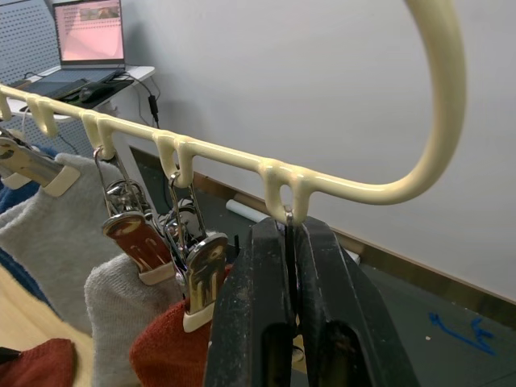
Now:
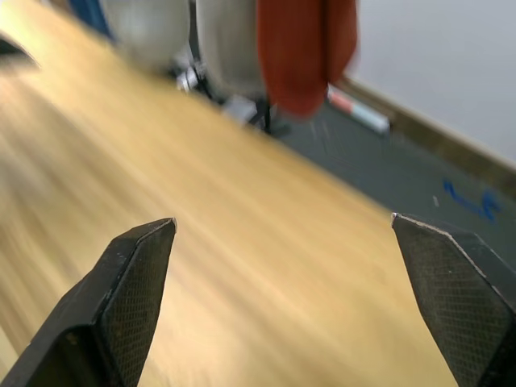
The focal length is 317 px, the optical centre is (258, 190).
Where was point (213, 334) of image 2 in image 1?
out of view
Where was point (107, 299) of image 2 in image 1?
on the gripper
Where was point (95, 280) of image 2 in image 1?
on the gripper
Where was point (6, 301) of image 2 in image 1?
out of view
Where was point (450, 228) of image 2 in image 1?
on the gripper
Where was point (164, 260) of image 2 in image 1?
on the gripper
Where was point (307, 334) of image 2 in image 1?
out of view
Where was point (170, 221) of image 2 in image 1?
on the gripper
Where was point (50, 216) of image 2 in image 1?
out of view
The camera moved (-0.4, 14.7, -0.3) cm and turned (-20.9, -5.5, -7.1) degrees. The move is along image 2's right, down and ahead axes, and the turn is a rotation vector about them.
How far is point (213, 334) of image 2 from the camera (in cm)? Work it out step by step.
In image 1: out of view, so can't triangulate
Estimated depth ≈ 23.0 cm
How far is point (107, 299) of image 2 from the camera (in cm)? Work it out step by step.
In image 1: it moves with the camera, so can't triangulate
Estimated depth ≈ 6.0 cm
